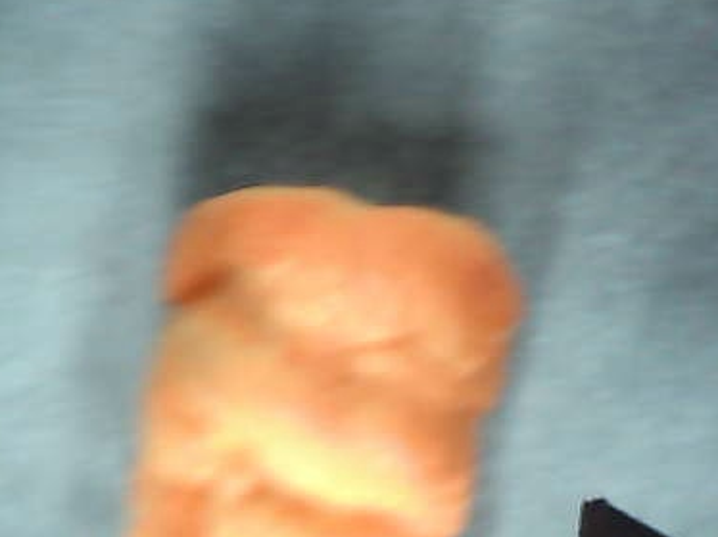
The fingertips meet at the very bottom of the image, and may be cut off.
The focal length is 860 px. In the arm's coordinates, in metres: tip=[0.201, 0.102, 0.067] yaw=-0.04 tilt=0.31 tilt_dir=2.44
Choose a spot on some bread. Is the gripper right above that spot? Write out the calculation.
Bread: at (302, 501)
Spot straight below the gripper: (274, 515)
Offset right in the image ≈ 0.004 m
Offset up in the image ≈ 0.002 m
Image right, in the arm's axes = (cos(yaw), sin(yaw)) = (cos(-0.04), sin(-0.04)) = (0.999, -0.040)
Image up, in the arm's axes = (-sin(yaw), cos(yaw)) = (0.040, 0.999)
Move = offset right × image right + offset up × image up = 0.004 × (0.999, -0.040) + 0.002 × (0.040, 0.999) = (0.004, 0.002) m
Target = tip + move = (0.201, 0.102) + (0.004, 0.002) = (0.205, 0.104) m
Distance to move = √(0.004² + 0.002²) = 0.004 m
Lined up (within 0.02 m)? 0.004 < 0.02, so yes
